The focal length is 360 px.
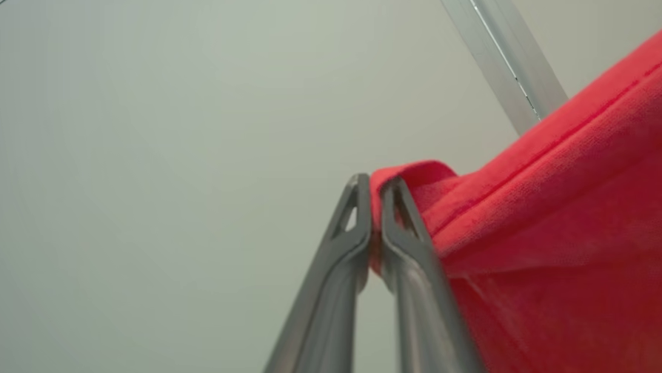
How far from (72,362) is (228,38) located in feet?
1.559

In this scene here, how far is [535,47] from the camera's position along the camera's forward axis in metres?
0.392

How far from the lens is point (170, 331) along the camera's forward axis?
0.489 m

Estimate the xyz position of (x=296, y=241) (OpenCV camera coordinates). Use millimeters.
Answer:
(-41, 67, 463)

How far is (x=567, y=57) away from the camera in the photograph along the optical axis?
393 millimetres

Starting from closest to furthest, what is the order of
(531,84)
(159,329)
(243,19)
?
(531,84)
(243,19)
(159,329)

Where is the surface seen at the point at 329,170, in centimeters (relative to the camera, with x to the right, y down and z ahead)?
(0.1, -2.1, 45.1)

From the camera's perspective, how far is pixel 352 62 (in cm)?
43.8

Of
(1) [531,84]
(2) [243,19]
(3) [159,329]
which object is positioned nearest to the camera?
(1) [531,84]

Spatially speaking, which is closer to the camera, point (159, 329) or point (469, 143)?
point (469, 143)

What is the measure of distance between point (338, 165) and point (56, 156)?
37.0 cm

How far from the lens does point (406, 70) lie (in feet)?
1.414

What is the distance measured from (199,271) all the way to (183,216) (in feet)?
0.239

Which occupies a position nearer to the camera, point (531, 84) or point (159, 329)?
point (531, 84)

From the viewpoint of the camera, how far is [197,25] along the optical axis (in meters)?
0.460

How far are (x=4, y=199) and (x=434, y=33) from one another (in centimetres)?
60.2

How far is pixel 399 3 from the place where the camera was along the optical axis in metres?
0.425

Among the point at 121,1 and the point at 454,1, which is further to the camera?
the point at 121,1

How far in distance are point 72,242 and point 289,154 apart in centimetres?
30.7

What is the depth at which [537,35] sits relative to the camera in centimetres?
39.5

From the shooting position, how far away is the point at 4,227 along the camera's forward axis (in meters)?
0.506

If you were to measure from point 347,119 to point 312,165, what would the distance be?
72 mm

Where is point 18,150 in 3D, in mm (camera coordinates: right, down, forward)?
(-411, -47, 496)
